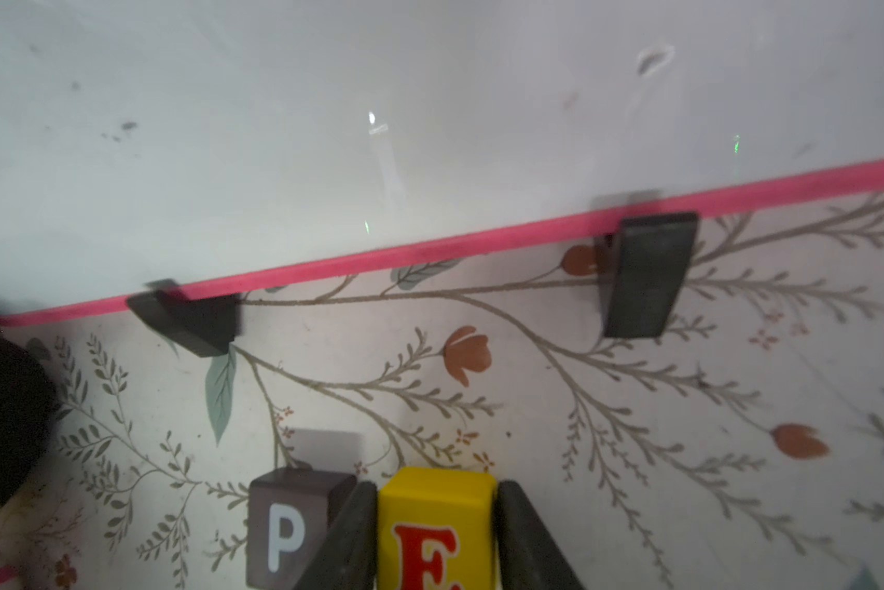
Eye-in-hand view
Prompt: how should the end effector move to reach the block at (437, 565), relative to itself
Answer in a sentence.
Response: You'd move 0.0 cm left, 0.1 cm down and 1.4 cm back.

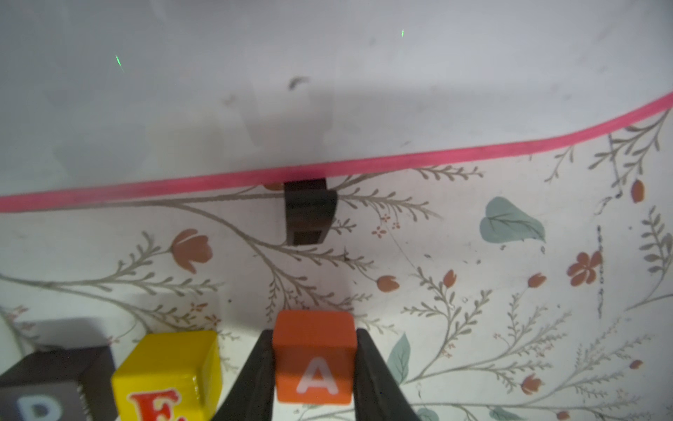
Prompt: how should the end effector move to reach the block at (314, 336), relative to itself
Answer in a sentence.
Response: You'd move 0.2 cm left, 1.1 cm up and 0.6 cm back.

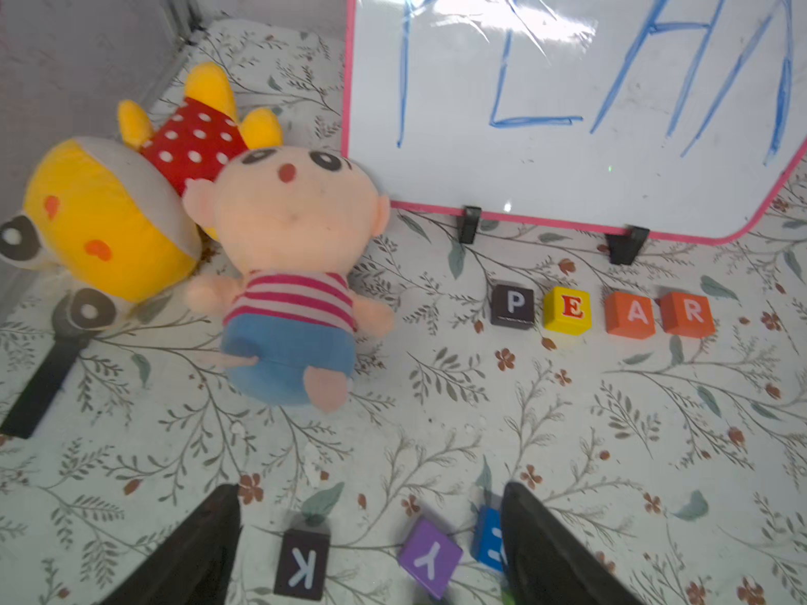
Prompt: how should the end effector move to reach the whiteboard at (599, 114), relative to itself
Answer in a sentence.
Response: You'd move 16.7 cm right, 9.1 cm up and 23.1 cm forward.

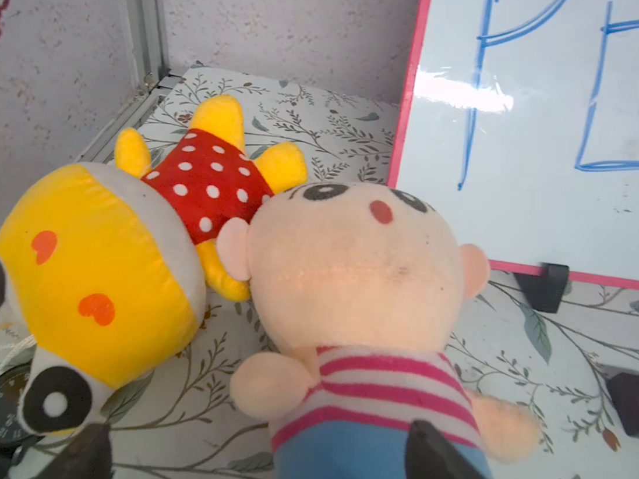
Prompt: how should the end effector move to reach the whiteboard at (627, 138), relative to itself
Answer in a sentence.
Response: You'd move 22.3 cm right, 2.2 cm up and 17.6 cm forward.

